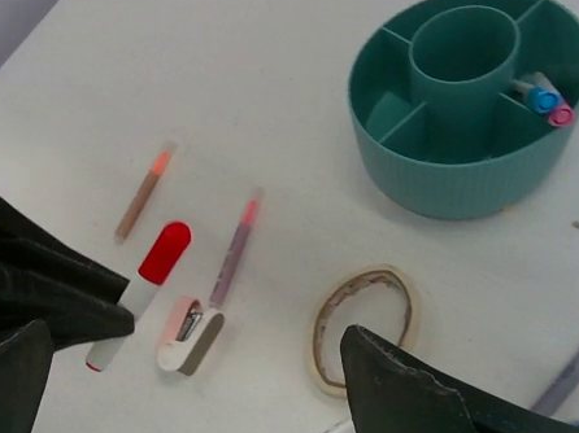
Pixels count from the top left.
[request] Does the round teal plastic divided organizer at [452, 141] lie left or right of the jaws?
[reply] right
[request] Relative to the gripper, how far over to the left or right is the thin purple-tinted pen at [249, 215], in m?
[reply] right 0.034
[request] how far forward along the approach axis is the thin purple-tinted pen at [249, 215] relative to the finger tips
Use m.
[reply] 0.256
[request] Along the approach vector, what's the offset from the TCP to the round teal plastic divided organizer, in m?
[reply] 0.223
